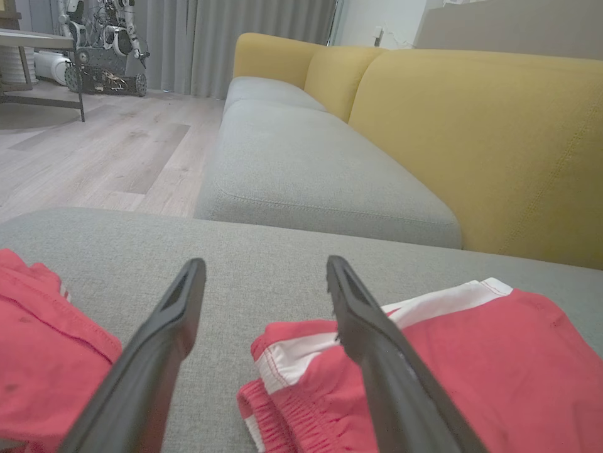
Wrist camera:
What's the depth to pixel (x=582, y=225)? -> Approximately 25.0 in
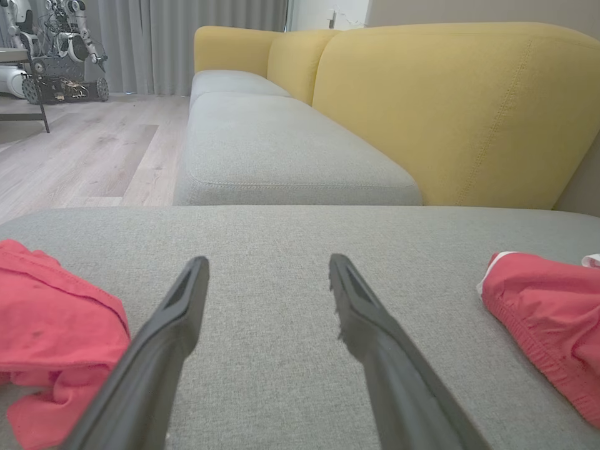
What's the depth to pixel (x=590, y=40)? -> Approximately 24.7 in
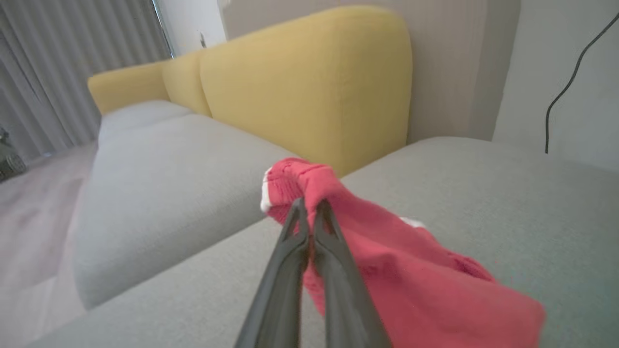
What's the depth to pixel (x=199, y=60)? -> Approximately 51.4 in
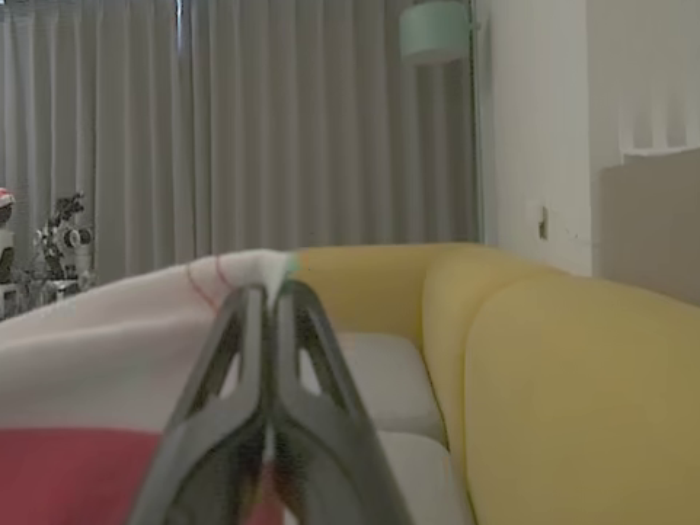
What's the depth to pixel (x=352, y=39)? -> Approximately 144.9 in
